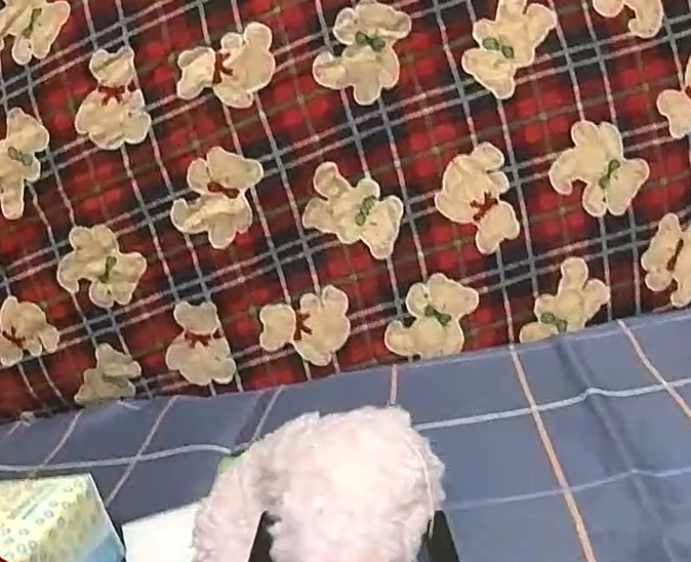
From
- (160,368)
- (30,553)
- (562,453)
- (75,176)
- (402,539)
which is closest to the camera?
(402,539)

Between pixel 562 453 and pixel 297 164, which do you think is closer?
pixel 562 453

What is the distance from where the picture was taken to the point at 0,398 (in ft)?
1.689

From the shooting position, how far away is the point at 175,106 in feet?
1.433

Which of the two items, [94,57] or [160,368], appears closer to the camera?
[94,57]

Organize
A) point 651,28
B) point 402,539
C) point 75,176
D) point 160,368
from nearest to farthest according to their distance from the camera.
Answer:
point 402,539 → point 651,28 → point 75,176 → point 160,368

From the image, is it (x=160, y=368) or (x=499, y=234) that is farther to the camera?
(x=160, y=368)

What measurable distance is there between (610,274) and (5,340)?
50.5cm

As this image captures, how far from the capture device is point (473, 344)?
486 mm

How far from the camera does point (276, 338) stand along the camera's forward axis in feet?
1.628

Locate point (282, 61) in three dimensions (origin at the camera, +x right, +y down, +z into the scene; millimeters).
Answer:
(-44, -157, 428)

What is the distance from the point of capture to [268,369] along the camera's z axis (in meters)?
0.503

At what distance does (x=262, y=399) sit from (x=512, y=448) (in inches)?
8.29

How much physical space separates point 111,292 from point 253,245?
12.3cm

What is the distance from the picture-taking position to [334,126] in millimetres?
443

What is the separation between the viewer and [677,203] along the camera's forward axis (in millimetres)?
436

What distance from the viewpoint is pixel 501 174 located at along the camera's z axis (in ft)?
1.476

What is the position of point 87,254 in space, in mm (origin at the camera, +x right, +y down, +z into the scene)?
(-202, -25, 469)

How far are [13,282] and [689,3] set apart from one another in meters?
0.576

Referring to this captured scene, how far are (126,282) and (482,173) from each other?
28.3 cm

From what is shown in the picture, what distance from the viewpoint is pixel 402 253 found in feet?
1.547

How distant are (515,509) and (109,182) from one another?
0.363 m

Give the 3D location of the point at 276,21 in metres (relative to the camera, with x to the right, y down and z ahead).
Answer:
(-0.048, -0.186, 0.420)
